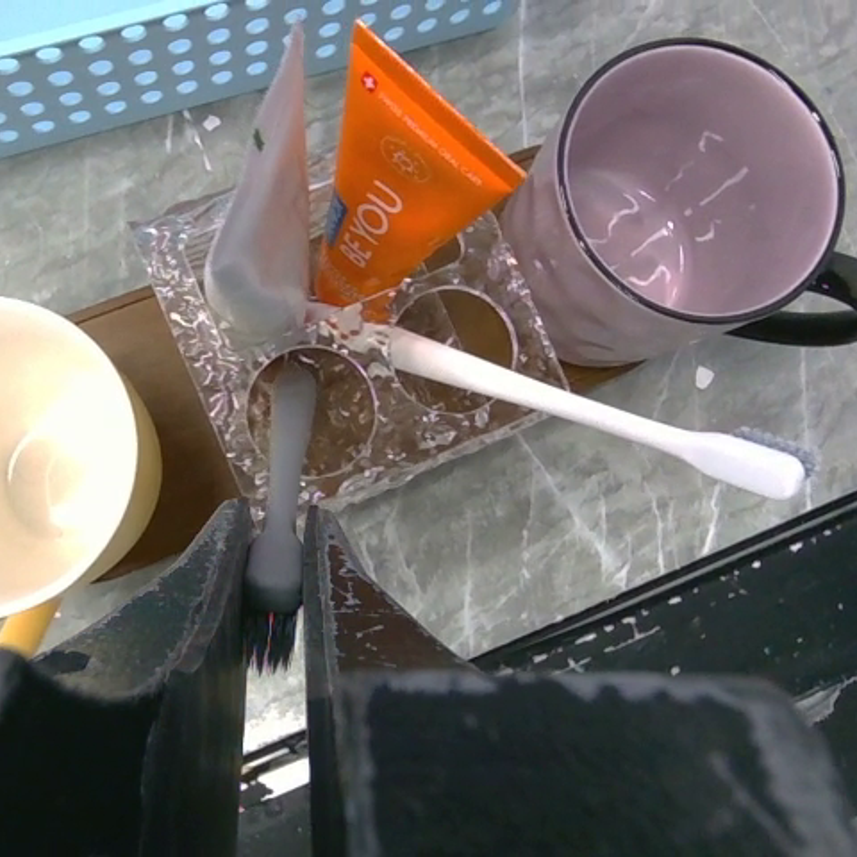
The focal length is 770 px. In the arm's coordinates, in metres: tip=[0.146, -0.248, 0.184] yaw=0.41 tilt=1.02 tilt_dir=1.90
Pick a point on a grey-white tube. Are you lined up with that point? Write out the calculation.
Grey-white tube: pixel (266, 204)
Spot straight below the gripper: (250, 527)
Offset right in the image ≈ -0.004 m
Offset up in the image ≈ 0.064 m
Image right, in the arm's axes = (cos(yaw), sin(yaw)) = (cos(0.41), sin(0.41)) = (0.917, 0.399)
Image up, in the arm's axes = (-sin(yaw), cos(yaw)) = (-0.399, 0.917)
Move = offset right × image right + offset up × image up = -0.004 × (0.917, 0.399) + 0.064 × (-0.399, 0.917) = (-0.029, 0.057) m
New position = tip + move = (0.146, -0.248) + (-0.029, 0.057) = (0.117, -0.191) m
Length of the move = √((-0.029)² + 0.057²) = 0.064 m
Lined up (within 0.02 m)? 0.064 ≥ 0.02, so no
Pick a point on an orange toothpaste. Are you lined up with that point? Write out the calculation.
Orange toothpaste: pixel (391, 179)
Spot straight below the gripper: (250, 527)
Offset right in the image ≈ 0.028 m
Offset up in the image ≈ 0.084 m
Image right, in the arm's axes = (cos(yaw), sin(yaw)) = (cos(0.41), sin(0.41)) = (0.917, 0.399)
Image up, in the arm's axes = (-sin(yaw), cos(yaw)) = (-0.399, 0.917)
Move = offset right × image right + offset up × image up = 0.028 × (0.917, 0.399) + 0.084 × (-0.399, 0.917) = (-0.008, 0.088) m
New position = tip + move = (0.146, -0.248) + (-0.008, 0.088) = (0.138, -0.160) m
Length of the move = √((-0.008)² + 0.088²) = 0.088 m
Lined up (within 0.02 m)? 0.088 ≥ 0.02, so no
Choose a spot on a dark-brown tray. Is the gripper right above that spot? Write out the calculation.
Dark-brown tray: pixel (158, 382)
Spot straight below the gripper: (250, 527)
Offset right in the image ≈ -0.037 m
Offset up in the image ≈ 0.054 m
Image right, in the arm's axes = (cos(yaw), sin(yaw)) = (cos(0.41), sin(0.41)) = (0.917, 0.399)
Image up, in the arm's axes = (-sin(yaw), cos(yaw)) = (-0.399, 0.917)
Move = offset right × image right + offset up × image up = -0.037 × (0.917, 0.399) + 0.054 × (-0.399, 0.917) = (-0.055, 0.035) m
New position = tip + move = (0.146, -0.248) + (-0.055, 0.035) = (0.091, -0.213) m
Length of the move = √((-0.055)² + 0.035²) = 0.065 m
Lined up (within 0.02 m)? 0.065 ≥ 0.02, so no
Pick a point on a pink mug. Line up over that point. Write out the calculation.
Pink mug: pixel (688, 188)
Spot straight below the gripper: (250, 527)
Offset right in the image ≈ 0.157 m
Offset up in the image ≈ 0.126 m
Image right, in the arm's axes = (cos(yaw), sin(yaw)) = (cos(0.41), sin(0.41)) = (0.917, 0.399)
Image up, in the arm's axes = (-sin(yaw), cos(yaw)) = (-0.399, 0.917)
Move = offset right × image right + offset up × image up = 0.157 × (0.917, 0.399) + 0.126 × (-0.399, 0.917) = (0.094, 0.178) m
New position = tip + move = (0.146, -0.248) + (0.094, 0.178) = (0.240, -0.070) m
Length of the move = √(0.094² + 0.178²) = 0.201 m
Lined up to begin with (within 0.02 m)? 0.201 ≥ 0.02, so no
